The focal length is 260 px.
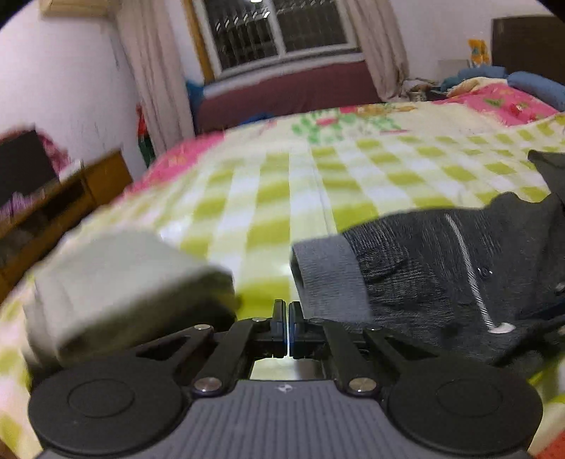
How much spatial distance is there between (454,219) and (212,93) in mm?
2391

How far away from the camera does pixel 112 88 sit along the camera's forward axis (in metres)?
1.596

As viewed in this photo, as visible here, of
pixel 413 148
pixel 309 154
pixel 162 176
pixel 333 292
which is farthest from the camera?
pixel 162 176

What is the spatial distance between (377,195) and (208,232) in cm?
24.0

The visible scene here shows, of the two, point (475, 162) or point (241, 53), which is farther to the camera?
point (241, 53)

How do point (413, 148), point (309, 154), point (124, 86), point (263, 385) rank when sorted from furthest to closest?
point (124, 86)
point (309, 154)
point (413, 148)
point (263, 385)

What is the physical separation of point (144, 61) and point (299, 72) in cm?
139.2

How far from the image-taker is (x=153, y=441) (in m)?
0.038

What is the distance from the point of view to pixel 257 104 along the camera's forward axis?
192.6cm

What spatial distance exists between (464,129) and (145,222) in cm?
87.1

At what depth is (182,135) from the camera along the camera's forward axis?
79.33 inches

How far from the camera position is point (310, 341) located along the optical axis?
9.7 centimetres

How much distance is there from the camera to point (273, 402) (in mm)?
55

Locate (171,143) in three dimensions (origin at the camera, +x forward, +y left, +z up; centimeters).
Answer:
(203.4, 97.2, 88.9)

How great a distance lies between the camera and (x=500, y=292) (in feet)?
0.492

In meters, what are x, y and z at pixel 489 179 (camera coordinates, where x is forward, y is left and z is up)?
(0.322, -0.340, 0.108)

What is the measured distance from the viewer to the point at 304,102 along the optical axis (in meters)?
1.891

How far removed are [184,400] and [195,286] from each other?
0.152m

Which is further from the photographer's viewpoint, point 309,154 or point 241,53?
point 241,53

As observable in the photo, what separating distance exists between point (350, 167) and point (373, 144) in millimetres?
160

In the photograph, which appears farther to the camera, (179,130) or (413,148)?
(179,130)

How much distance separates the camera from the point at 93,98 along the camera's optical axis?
4.610 feet

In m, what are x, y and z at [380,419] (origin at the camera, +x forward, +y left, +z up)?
(0.047, -0.022, -0.039)
